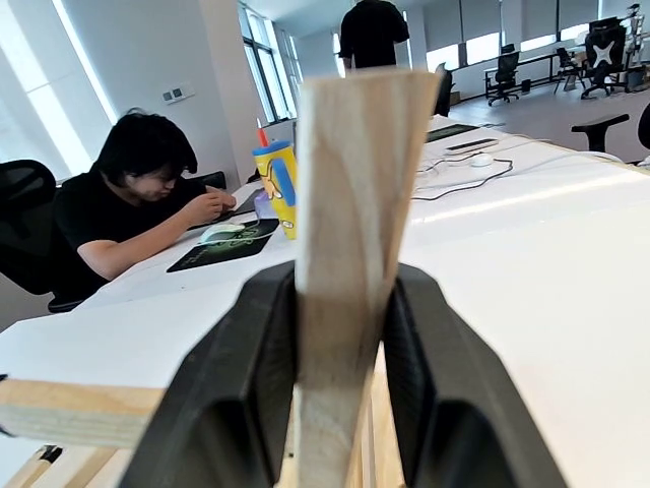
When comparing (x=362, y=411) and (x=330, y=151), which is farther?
(x=362, y=411)

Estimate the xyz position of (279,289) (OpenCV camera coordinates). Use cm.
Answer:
(-1.2, 0.7, 7.3)

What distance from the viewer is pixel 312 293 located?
72 millimetres

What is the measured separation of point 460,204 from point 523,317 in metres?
0.312

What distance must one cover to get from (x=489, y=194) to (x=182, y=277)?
611mm

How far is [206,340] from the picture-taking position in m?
0.062

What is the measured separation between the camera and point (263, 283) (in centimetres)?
7.5

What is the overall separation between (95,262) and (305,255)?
955 mm

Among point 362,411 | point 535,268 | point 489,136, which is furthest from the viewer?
point 489,136

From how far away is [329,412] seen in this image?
0.088 meters

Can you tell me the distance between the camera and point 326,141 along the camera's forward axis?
0.062 metres

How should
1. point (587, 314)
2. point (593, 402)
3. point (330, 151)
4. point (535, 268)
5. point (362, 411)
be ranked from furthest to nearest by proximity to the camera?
1. point (535, 268)
2. point (587, 314)
3. point (593, 402)
4. point (362, 411)
5. point (330, 151)

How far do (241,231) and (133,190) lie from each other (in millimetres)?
419

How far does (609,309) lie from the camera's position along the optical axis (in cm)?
28.1

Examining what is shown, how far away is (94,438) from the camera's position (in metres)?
0.129

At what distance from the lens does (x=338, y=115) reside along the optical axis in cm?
6.0

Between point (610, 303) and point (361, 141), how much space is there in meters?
0.350

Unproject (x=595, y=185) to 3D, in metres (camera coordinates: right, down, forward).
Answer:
(0.430, -0.119, 0.496)

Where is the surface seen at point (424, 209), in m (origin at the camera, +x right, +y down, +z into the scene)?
(0.182, -0.094, 0.591)

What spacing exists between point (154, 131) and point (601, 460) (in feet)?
3.653

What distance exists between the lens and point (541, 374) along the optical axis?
247mm

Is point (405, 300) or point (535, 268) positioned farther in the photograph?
point (535, 268)

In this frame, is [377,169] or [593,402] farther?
[593,402]
